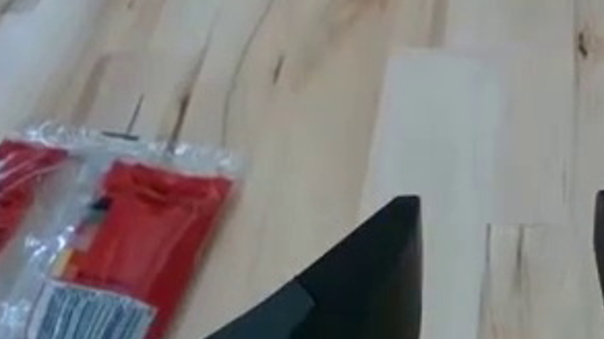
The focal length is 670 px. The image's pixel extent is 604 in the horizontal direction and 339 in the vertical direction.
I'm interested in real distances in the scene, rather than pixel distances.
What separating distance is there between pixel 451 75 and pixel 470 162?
37mm

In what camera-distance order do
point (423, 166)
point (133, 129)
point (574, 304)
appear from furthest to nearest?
1. point (133, 129)
2. point (423, 166)
3. point (574, 304)

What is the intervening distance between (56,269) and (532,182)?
0.16 meters

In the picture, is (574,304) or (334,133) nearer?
(574,304)

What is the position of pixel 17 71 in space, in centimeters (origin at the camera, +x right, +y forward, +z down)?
(-12.2, 32.3, -4.4)

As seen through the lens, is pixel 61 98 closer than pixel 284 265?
No

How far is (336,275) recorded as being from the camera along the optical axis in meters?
0.08

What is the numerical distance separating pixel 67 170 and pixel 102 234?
37mm

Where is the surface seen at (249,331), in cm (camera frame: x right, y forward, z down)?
(-0.5, 6.7, 1.5)

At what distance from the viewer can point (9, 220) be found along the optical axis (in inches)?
10.33

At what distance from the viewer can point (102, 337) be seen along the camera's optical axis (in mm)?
224

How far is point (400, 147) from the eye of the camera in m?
0.23

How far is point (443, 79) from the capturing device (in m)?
0.24

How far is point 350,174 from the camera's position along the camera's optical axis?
0.779 feet

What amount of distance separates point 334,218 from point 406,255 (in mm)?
146

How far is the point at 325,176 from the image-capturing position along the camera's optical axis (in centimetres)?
24.1

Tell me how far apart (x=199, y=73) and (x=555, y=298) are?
0.548 ft

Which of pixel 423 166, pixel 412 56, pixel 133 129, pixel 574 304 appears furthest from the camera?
pixel 133 129

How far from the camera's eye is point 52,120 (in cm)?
30.1

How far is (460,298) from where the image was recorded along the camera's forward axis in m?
0.20

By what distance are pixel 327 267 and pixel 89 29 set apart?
0.884 ft

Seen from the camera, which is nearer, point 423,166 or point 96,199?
point 423,166

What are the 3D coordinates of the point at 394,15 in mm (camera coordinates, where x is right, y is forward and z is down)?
(37, 263, -61)
